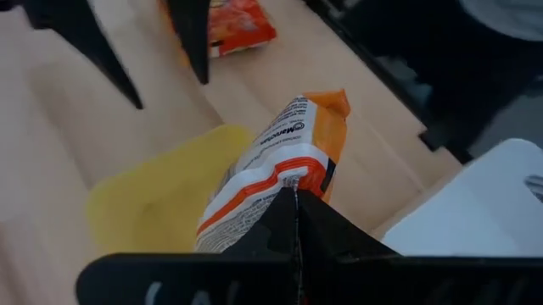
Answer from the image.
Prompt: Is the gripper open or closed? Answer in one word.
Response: Open

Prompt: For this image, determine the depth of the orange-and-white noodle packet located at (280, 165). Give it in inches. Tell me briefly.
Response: 4.5 inches, roughly.

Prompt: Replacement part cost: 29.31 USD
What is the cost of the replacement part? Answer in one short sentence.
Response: The replacement part costs 29.31 USD.

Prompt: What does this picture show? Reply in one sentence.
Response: A dark robotic gripper is over a light wood-look surface with an orange-and-white packet, a yellow object, another reddish-orange packet and a white object at the right.

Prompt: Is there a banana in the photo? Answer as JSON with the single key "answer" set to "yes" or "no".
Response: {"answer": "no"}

